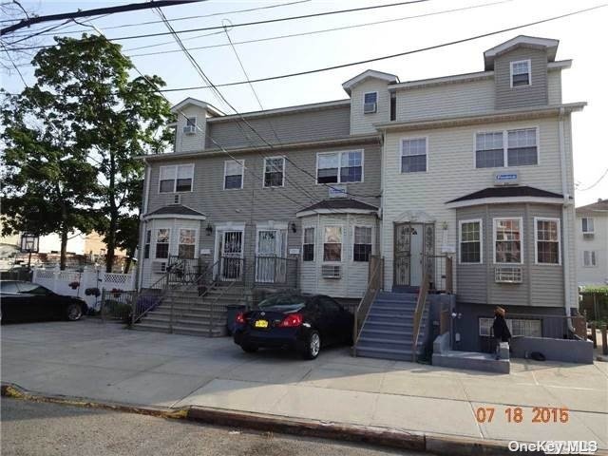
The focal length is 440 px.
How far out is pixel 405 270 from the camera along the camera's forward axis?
1472cm

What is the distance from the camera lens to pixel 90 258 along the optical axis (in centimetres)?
4078

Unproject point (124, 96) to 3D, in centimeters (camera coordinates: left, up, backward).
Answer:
(1019, 749, -2505)

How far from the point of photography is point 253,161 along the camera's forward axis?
18.5 metres

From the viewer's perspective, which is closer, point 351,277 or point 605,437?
point 605,437

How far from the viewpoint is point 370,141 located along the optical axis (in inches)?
646

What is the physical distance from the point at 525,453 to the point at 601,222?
39994 mm

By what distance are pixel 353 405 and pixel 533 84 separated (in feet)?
43.0

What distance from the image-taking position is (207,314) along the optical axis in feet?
46.6

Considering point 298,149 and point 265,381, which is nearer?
point 265,381

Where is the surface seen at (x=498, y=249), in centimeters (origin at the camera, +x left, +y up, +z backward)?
(-575, -63, -1303)

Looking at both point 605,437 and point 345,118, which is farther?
point 345,118

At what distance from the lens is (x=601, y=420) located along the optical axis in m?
6.08

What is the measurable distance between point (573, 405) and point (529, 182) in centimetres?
828

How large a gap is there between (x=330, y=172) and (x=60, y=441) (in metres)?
13.5

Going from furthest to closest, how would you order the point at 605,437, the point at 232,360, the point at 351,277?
the point at 351,277, the point at 232,360, the point at 605,437

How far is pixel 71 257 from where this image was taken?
38031 mm

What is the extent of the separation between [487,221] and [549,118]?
149 inches

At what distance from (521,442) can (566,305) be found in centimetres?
873

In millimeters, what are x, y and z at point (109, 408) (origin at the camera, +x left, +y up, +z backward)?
(2829, -2621, -6410)

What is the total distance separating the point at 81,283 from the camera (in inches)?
813

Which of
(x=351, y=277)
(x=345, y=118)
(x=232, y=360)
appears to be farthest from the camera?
(x=345, y=118)

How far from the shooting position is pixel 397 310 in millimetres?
12164
